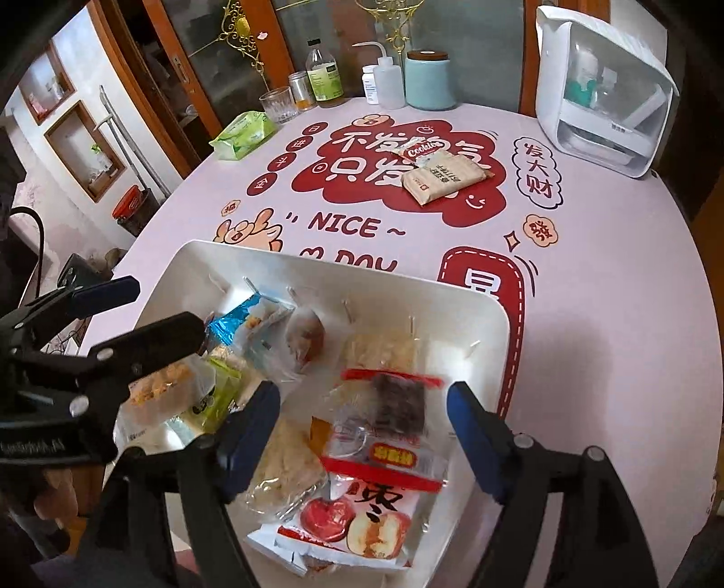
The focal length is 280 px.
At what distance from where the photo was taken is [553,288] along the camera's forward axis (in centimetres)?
24.8

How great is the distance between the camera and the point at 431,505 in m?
0.165

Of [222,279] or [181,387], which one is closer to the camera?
[181,387]

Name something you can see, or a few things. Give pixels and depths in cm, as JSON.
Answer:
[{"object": "beige packet", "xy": [446, 177], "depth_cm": 33.0}, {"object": "white tray", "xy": [317, 267], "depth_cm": 20.7}, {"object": "round reddish packet", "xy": [306, 339], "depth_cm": 23.7}, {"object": "red date packet", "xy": [385, 421], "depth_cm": 16.4}, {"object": "cookie packet", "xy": [423, 152], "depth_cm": 36.6}]

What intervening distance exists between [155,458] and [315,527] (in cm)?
11.0

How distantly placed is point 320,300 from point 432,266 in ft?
0.412

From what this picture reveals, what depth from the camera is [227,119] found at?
798 millimetres

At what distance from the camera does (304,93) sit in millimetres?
534

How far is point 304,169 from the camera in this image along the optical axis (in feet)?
1.372

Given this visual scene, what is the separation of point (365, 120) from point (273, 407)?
1.896ft

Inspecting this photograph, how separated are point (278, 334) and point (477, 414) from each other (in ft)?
0.723

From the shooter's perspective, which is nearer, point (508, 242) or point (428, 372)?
point (428, 372)

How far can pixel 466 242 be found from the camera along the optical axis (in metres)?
0.293

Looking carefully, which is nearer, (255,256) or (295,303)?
(255,256)

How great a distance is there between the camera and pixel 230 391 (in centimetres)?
21.5

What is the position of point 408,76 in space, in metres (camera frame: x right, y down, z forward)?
(0.096, -0.495, 0.420)

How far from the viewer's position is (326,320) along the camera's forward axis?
0.269 m

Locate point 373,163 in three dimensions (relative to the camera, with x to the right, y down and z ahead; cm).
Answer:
(1.6, -23.5, 39.4)
